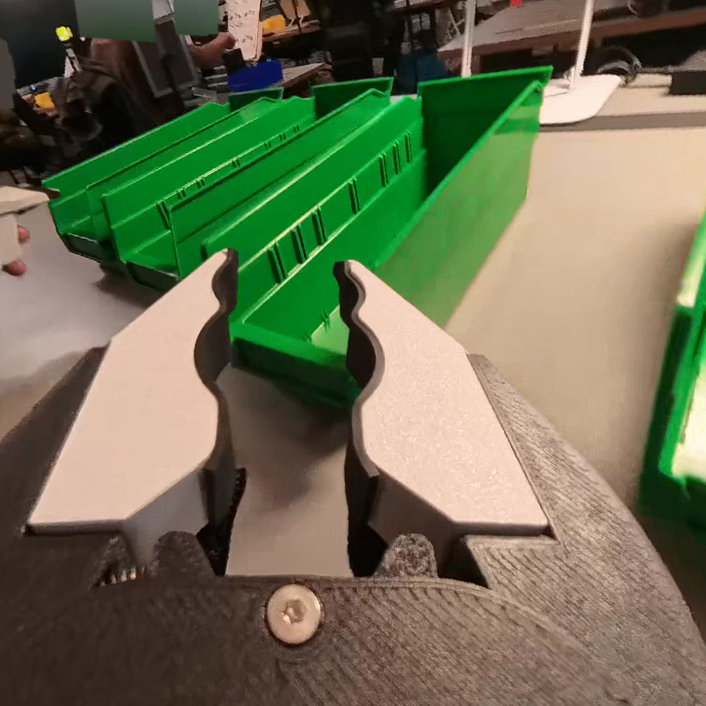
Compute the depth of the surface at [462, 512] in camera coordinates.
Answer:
~2.8in
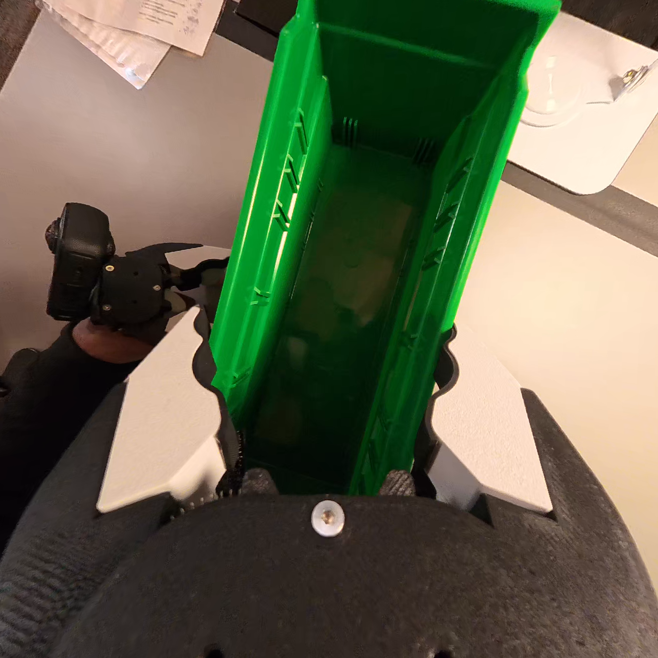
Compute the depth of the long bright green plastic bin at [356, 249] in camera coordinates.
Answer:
~8.1in
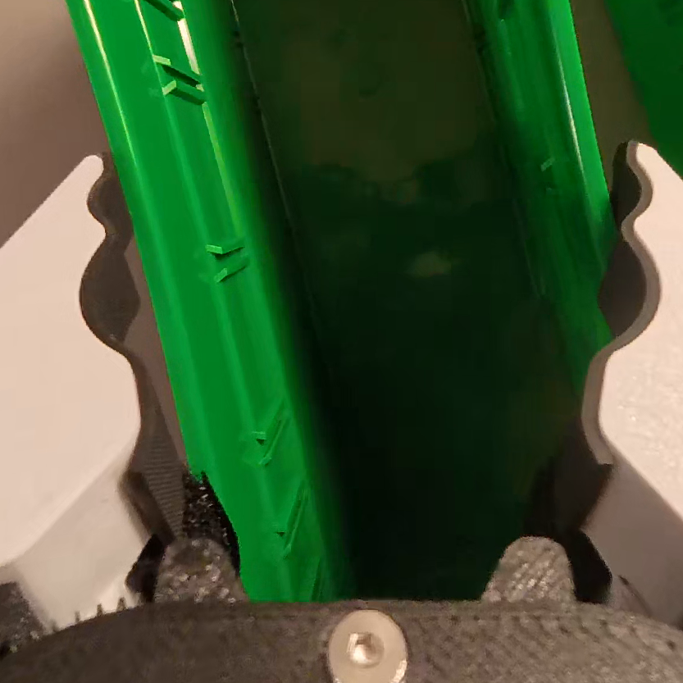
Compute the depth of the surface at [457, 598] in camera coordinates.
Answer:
~9.1in
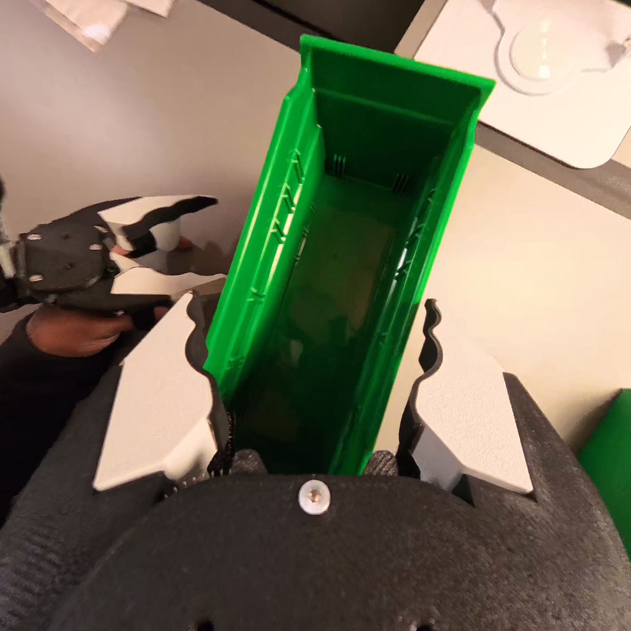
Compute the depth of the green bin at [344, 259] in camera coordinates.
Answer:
~9.1in
